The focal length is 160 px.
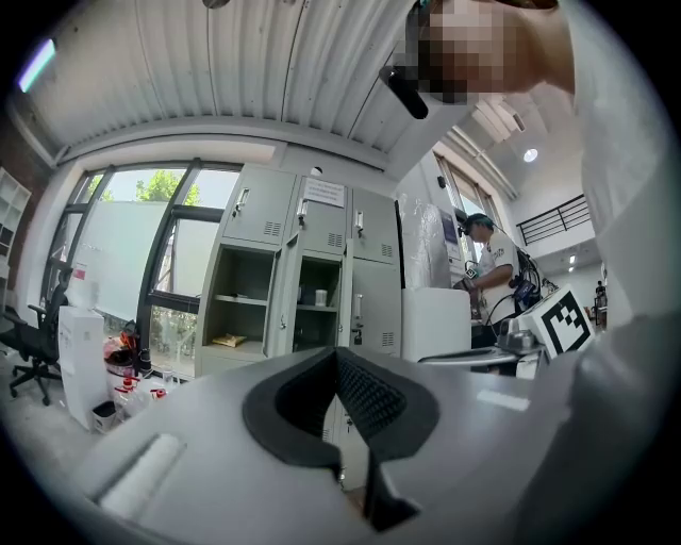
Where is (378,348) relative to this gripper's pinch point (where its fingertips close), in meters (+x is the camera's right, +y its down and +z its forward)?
(0.178, 0.311, 0.575)

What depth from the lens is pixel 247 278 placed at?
821 millimetres

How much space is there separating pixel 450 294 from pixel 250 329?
1.160 metres

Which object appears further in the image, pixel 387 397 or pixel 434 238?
pixel 434 238

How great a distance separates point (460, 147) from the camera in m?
3.008

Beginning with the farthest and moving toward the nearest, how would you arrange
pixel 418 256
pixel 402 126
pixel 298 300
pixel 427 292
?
pixel 402 126
pixel 418 256
pixel 427 292
pixel 298 300

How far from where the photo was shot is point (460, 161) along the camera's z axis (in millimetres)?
3347

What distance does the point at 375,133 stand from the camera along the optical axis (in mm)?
1417

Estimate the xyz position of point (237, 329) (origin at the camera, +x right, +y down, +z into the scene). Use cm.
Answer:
(-54.3, 32.4, 76.1)

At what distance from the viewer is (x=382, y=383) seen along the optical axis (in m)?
0.062

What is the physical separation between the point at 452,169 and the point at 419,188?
3.289m

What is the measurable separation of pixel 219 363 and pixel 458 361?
2.342 ft

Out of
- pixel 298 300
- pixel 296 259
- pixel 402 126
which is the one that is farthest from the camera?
pixel 402 126

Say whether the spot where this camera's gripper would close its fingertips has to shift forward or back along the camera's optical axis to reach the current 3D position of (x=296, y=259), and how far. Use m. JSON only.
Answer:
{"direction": "forward", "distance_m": 0.317}

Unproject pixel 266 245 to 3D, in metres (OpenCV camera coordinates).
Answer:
(-0.301, -0.104, 0.641)

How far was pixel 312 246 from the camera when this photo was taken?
0.705 metres

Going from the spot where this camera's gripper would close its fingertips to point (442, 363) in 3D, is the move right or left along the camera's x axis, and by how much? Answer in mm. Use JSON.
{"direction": "right", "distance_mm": 102}

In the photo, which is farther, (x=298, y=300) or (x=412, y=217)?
(x=412, y=217)

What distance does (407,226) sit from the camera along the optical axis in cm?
95.1

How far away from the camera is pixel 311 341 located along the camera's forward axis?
0.931 metres

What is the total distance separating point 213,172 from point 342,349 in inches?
89.09

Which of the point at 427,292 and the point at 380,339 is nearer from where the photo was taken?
the point at 380,339

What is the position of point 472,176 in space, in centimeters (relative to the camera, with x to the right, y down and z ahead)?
(421.3, -293.2, 370.0)

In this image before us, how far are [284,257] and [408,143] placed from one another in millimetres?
1745

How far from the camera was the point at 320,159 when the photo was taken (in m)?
1.486

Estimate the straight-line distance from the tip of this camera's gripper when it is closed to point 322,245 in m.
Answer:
0.639

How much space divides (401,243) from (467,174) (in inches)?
210.29
